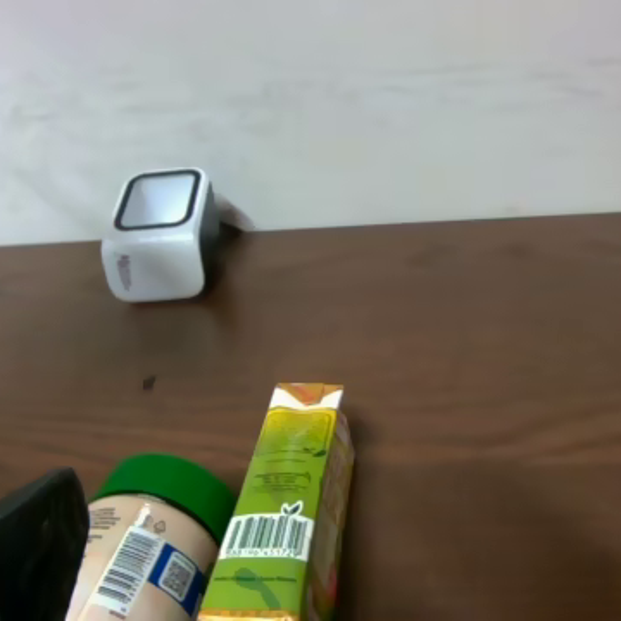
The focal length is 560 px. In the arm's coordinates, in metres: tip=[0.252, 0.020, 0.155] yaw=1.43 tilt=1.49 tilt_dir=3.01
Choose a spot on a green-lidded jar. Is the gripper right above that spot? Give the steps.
Green-lidded jar: pixel (163, 502)
Spot straight below the gripper: below the image
Error right in the image ≈ -0.091 m
Error up in the image ≈ 0.093 m
Image right, in the arm's axes = (cos(yaw), sin(yaw)) = (cos(1.43), sin(1.43)) = (0.140, 0.990)
Image up, in the arm's axes = (-sin(yaw), cos(yaw)) = (-0.990, 0.140)
Move = error right × image right + error up × image up = -0.091 × (0.140, 0.990) + 0.093 × (-0.990, 0.140) = (-0.105, -0.077) m
Goal = tip + move = (0.252, 0.020) + (-0.105, -0.077) = (0.147, -0.057) m
Length of the move = √((-0.105)² + (-0.077)²) = 0.130 m
Lined up (within 0.02 m)? 0.130 ≥ 0.02, so no
